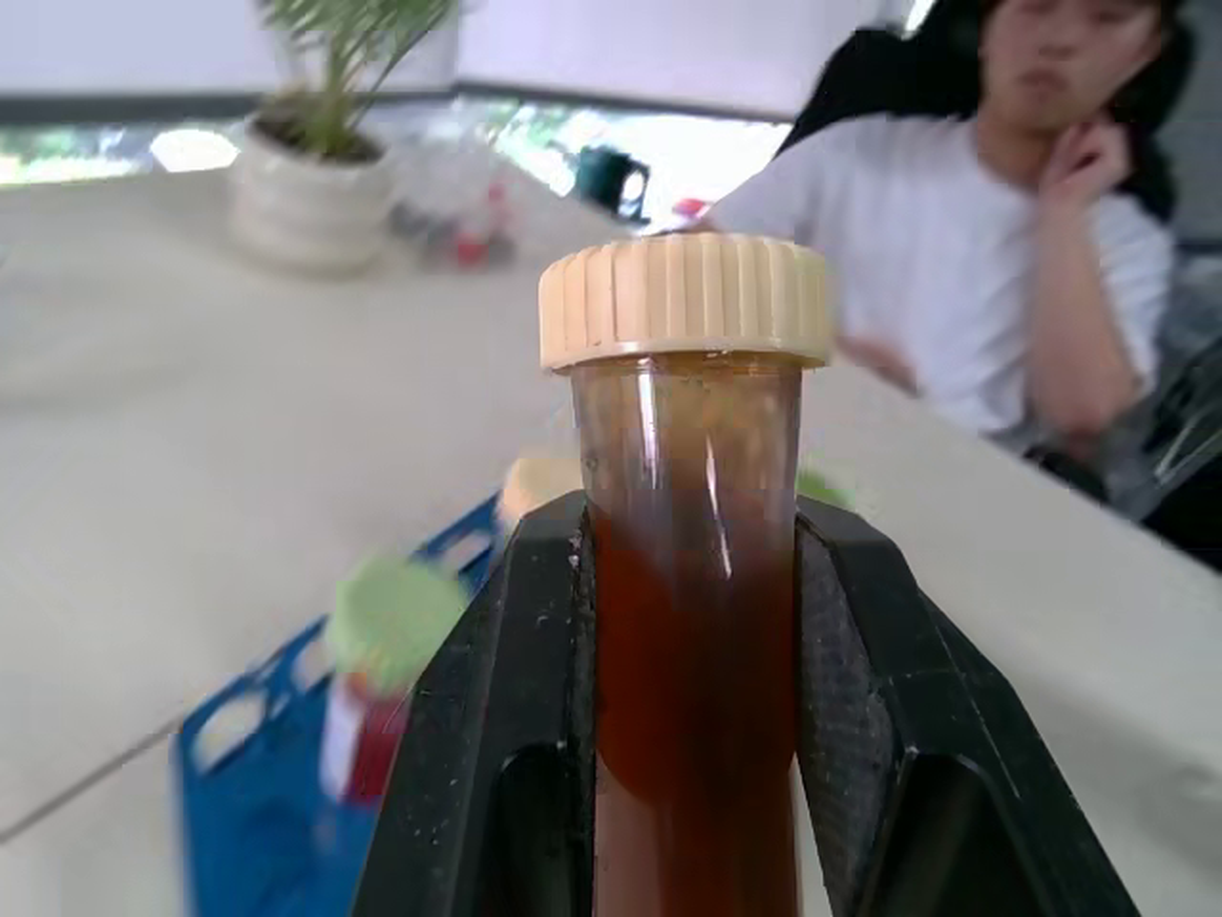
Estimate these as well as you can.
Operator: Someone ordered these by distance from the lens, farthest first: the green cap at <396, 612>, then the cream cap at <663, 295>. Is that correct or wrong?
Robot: correct
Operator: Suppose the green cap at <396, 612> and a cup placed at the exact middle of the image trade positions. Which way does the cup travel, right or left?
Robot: left
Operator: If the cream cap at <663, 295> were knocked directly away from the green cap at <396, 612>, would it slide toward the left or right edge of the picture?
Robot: right
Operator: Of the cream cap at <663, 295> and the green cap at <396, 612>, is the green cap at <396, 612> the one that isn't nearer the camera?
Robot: yes
